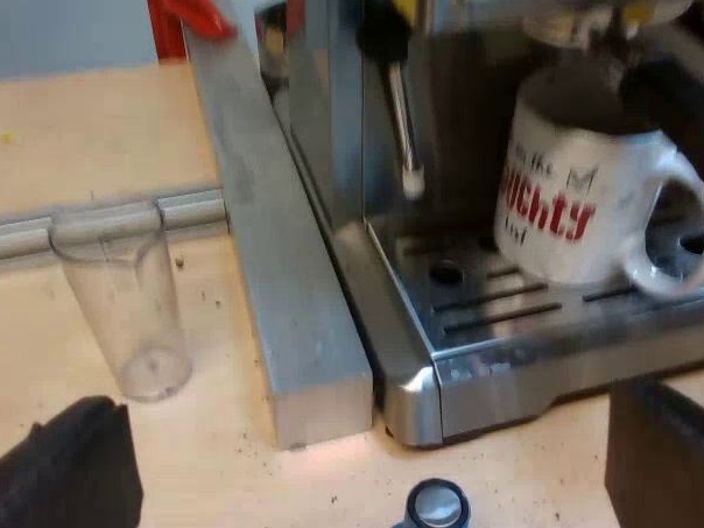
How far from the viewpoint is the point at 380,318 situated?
363 mm

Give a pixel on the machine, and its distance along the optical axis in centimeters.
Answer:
[323,114], 39.5 centimeters

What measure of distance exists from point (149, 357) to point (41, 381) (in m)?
0.077

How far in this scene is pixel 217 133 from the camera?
498 mm

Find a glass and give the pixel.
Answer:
(125, 312)

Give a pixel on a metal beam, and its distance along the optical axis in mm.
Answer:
[288, 277], 389 mm

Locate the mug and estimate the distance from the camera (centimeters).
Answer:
(579, 184), 33.3 centimeters

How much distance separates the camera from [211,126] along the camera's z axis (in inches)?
19.93

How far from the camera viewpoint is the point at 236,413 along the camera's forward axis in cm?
37.9

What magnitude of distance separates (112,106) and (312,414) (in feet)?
1.254

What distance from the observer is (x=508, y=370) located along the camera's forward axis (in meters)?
0.339

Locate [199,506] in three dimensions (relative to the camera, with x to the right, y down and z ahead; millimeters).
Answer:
(-73, 117, 340)

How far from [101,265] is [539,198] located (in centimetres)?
20.8

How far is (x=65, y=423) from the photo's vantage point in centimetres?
10.4

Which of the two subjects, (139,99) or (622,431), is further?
(139,99)

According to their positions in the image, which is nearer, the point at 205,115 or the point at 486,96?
the point at 486,96

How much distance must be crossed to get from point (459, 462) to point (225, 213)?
8.94 inches

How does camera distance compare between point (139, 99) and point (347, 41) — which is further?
point (139, 99)

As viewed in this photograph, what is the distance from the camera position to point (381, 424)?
14.69 inches

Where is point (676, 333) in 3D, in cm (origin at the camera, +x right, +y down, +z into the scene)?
(16.5, 3.6, 36.1)

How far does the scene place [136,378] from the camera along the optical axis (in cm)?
37.2

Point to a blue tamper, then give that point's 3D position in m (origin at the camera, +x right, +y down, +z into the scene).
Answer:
[437,513], at (0.033, 0.095, 0.267)
